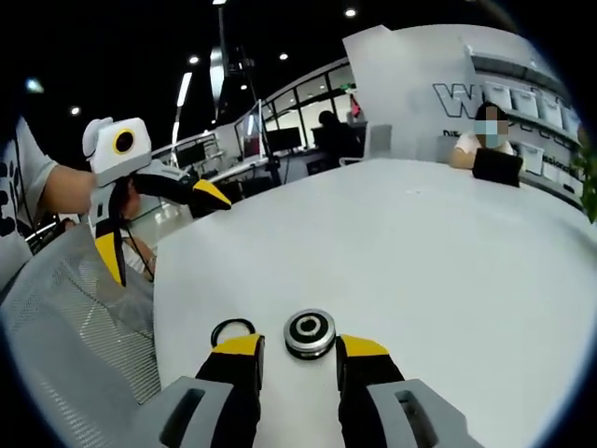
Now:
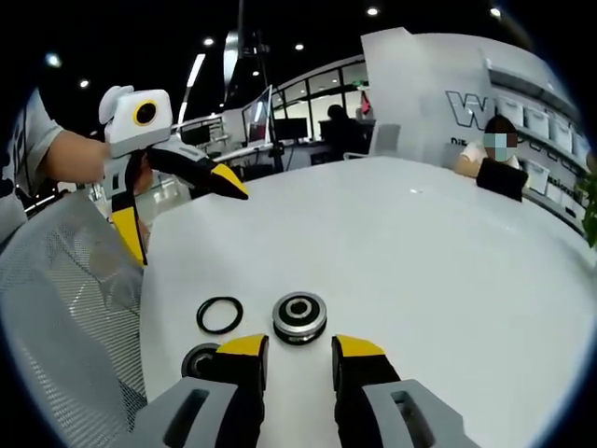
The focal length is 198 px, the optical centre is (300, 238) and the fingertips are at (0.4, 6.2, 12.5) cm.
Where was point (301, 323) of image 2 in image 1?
[312, 340]
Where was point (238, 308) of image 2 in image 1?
[250, 329]
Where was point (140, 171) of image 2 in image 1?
[128, 197]
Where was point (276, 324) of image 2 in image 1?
[288, 342]
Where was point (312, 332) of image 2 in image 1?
[323, 347]
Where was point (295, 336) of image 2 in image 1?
[306, 352]
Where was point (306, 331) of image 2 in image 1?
[317, 347]
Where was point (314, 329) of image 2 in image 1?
[324, 344]
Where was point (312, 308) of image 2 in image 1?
[321, 325]
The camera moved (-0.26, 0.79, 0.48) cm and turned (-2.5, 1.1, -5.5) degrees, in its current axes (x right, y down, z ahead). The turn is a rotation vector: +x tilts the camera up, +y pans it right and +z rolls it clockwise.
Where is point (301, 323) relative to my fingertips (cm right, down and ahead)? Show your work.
Match in image 1: (312, 340)
Lens distortion: small
Corrected for the turn = (312, 340) rotated by (2.5, -1.1, 5.5) degrees = (299, 330)
Shift in y = 330 - 323 = 7 px, too small to triangulate
Depth by eye ≈ 13.5 cm
Right of the camera ≈ 0.1 cm
Down from the camera ≈ 6.2 cm
From the fingertips = (right, down, depth) - fingertips = (0.1, 6.2, 13.5) - (0.4, 6.2, 12.5) = (-0.3, 0.0, 1.0) cm
If I closed now, would that point be between the fingertips? maybe
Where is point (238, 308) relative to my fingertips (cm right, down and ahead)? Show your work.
Match in image 1: (250, 329)
Lens distortion: small
Corrected for the turn = (250, 329) rotated by (2.5, -1.1, 5.5) degrees = (239, 314)
Shift in y = 314 - 308 = 6 px, too small to triangulate
Depth by eye ≈ 17.1 cm
Right of the camera ≈ -5.8 cm
Down from the camera ≈ 6.6 cm
From the fingertips = (right, down, depth) - fingertips = (-5.8, 6.6, 17.1) - (0.4, 6.2, 12.5) = (-6.2, 0.4, 4.6) cm
If I closed now, would that point be between the fingertips? no
